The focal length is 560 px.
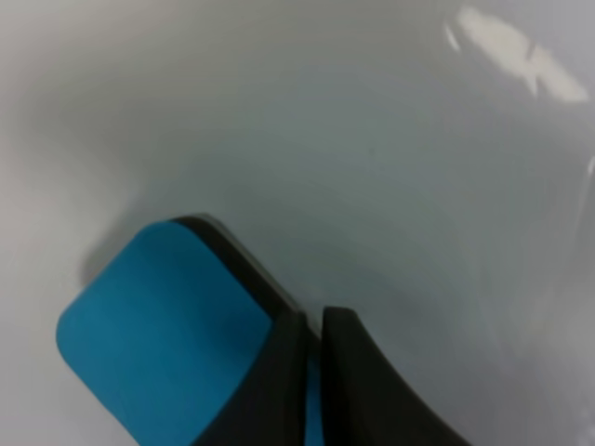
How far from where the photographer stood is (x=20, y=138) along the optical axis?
171mm

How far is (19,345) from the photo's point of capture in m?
0.18

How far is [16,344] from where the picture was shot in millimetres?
180
